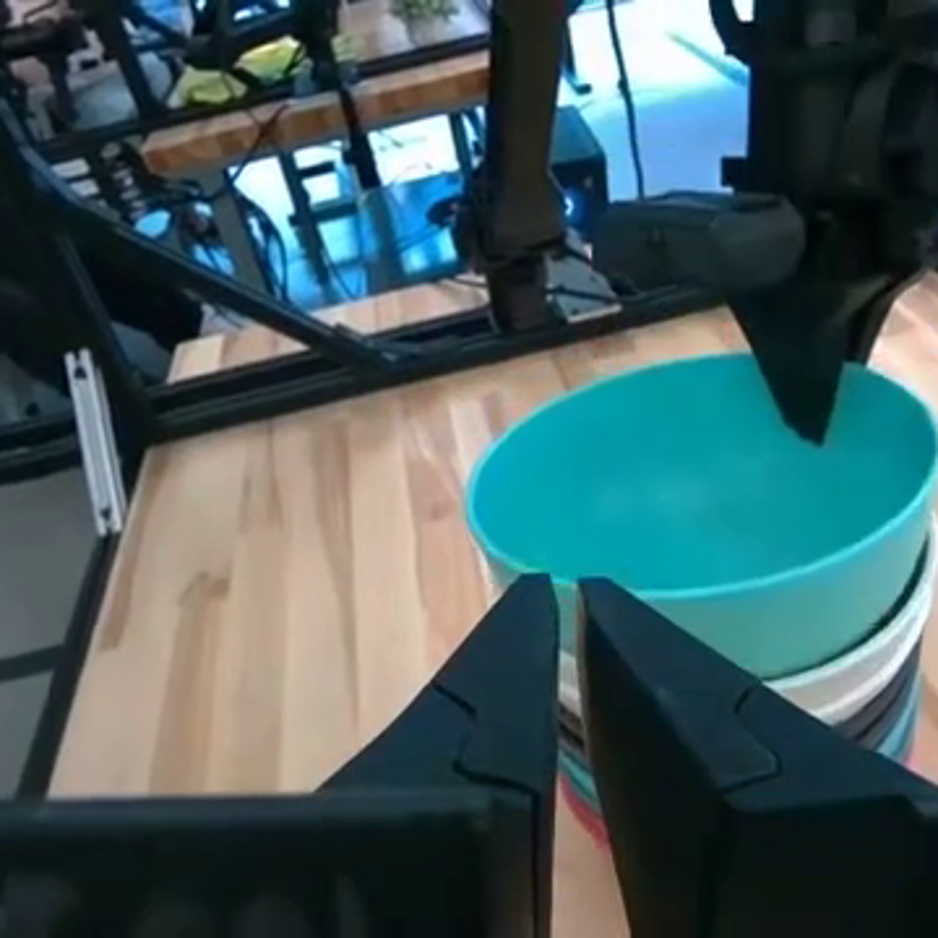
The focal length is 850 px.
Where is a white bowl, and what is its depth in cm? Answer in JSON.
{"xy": [835, 689], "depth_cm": 24.3}
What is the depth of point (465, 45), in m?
1.639
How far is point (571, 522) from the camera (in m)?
0.336
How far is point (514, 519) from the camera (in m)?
0.312
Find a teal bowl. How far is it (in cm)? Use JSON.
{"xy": [650, 485], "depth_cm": 35.0}
